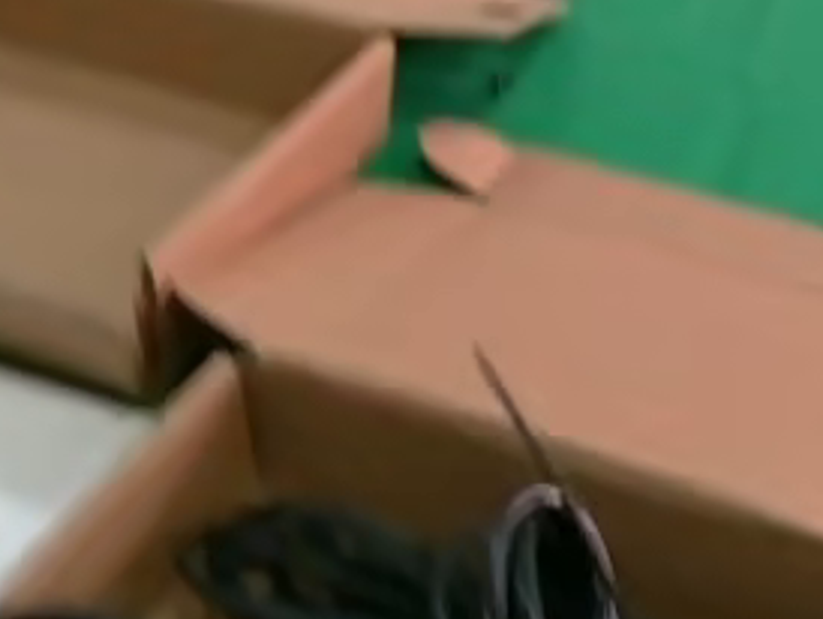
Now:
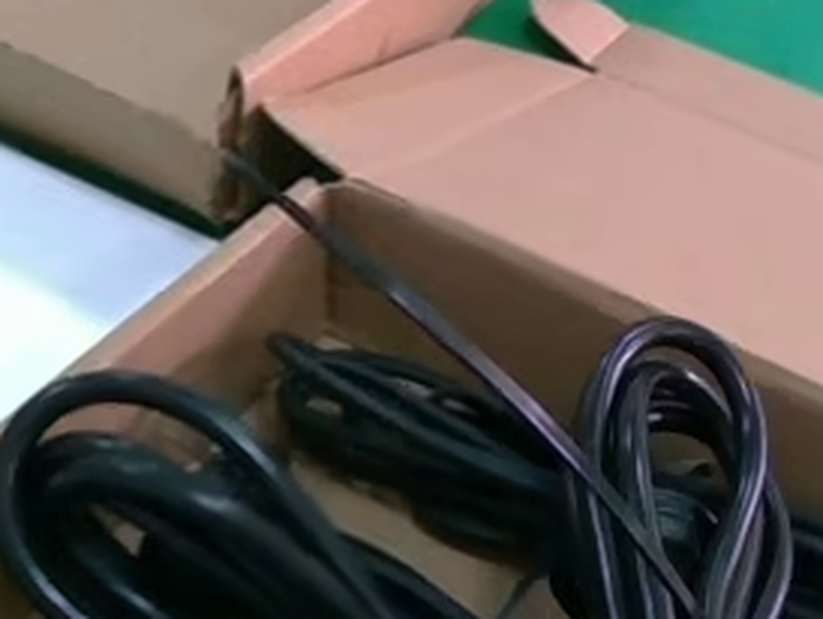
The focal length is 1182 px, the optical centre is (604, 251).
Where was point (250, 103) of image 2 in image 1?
[162, 288]
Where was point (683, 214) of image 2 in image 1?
[573, 336]
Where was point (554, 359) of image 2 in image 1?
[463, 495]
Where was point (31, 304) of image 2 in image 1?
out of view
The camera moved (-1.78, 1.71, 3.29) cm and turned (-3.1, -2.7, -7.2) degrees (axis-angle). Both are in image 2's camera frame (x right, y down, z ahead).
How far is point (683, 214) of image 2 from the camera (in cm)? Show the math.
Match in image 1: (573, 336)
Lens distortion: small
With the camera's turn undone = (573, 336) rotated by (3.1, 2.7, 7.2) degrees = (622, 271)
Parallax in x = 622 - 683 = -61 px
Pixels from centre = 622 - 604 = 18 px
Depth = (focal length * move right - pixels from centre * move ahead) / parallax = (1182 * (-1.78) - 18 * 3.29) / (-61) = (-2103.96 - 59.22) / (-61) = -2163.18 / (-61) = 35.5 cm
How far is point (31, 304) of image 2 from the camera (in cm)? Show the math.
Match in image 1: out of view, so can't triangulate
Depth by eye: about 32.2 cm
